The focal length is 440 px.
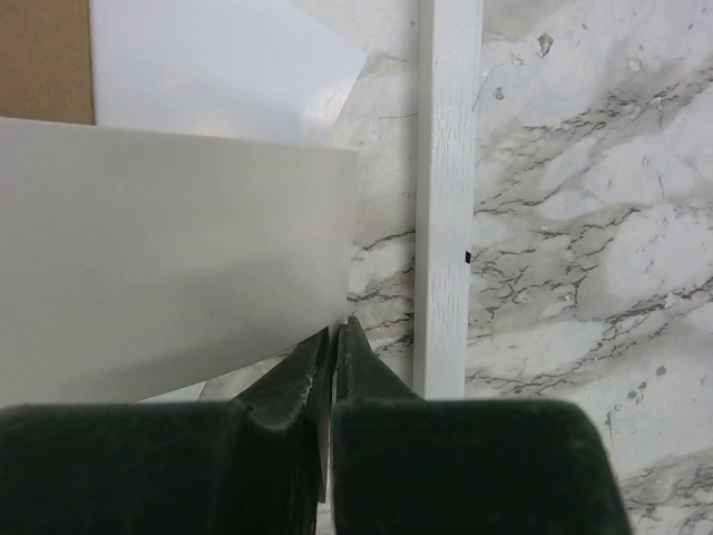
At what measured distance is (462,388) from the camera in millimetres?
180

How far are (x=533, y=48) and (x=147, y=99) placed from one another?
0.140 m

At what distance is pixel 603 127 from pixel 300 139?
0.406 feet

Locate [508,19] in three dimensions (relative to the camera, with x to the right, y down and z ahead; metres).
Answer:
(0.055, -0.093, 0.159)

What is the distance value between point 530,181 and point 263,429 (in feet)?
0.538

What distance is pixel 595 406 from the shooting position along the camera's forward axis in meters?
0.214

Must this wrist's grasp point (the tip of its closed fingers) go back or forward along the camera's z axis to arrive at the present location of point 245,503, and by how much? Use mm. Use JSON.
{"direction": "back", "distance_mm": 108}

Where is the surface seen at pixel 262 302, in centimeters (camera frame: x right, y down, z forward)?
(-3.3, 1.1, 14.9)

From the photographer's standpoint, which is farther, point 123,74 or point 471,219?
point 471,219

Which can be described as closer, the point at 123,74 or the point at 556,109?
the point at 123,74

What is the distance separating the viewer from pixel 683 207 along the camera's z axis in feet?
0.640

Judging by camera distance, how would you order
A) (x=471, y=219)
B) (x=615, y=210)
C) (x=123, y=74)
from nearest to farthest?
(x=123, y=74)
(x=471, y=219)
(x=615, y=210)

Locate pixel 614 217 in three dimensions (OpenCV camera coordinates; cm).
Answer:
(11.1, -2.3, 18.9)

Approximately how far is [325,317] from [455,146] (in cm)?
7.8

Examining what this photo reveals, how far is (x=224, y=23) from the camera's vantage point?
142 millimetres

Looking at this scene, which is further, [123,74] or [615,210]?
[615,210]

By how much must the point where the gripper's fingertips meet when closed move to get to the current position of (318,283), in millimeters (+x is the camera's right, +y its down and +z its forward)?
(-10, -15, 11)

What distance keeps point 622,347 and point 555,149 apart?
0.103m

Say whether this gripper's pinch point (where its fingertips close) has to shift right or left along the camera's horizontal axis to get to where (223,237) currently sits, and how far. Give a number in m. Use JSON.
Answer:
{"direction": "left", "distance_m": 0.037}

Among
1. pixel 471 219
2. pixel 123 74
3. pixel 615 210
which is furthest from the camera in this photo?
pixel 615 210

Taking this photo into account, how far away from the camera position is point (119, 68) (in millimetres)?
139

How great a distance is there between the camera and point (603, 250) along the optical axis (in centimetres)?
19.2

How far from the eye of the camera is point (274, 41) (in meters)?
0.146

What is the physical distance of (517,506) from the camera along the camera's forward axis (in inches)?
1.19

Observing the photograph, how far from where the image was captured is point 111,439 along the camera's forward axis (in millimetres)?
33

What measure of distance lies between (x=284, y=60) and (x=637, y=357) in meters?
0.208

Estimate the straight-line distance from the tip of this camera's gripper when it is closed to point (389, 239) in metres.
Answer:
0.043
